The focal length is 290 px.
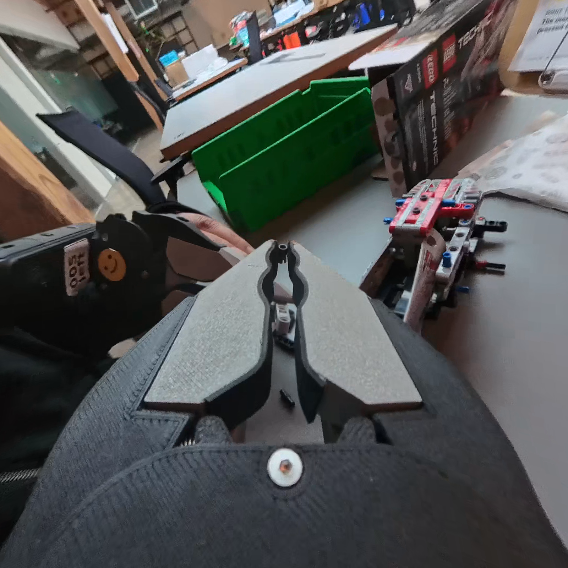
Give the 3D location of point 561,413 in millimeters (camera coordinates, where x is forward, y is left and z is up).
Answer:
(169, -161, -74)

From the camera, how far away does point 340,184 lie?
1.448 feet

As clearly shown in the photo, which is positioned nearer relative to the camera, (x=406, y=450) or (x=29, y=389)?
(x=406, y=450)

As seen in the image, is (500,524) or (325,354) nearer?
(500,524)

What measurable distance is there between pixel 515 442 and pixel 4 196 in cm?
112.7

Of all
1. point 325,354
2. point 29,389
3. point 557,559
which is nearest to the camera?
point 557,559

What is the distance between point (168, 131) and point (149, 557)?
119.4 cm

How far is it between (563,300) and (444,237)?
3.76 inches

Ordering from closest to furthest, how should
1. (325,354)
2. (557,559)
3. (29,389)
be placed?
1. (557,559)
2. (325,354)
3. (29,389)

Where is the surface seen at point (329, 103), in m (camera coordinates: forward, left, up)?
(0.531, -0.089, 0.347)

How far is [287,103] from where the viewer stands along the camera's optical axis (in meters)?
0.54

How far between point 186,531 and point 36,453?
1.039 feet

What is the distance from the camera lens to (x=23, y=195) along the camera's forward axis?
78.3 centimetres

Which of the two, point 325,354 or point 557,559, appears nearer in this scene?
point 557,559

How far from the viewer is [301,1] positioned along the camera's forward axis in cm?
377.0

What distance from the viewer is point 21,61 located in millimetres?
4099

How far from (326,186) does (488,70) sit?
26.7 centimetres

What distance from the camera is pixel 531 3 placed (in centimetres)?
28.6

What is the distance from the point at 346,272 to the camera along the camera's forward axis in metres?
0.31

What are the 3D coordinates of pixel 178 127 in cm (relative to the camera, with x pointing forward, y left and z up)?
(97.5, 36.5, 55.1)

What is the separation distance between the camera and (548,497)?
15.0 cm

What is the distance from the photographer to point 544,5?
0.28 meters
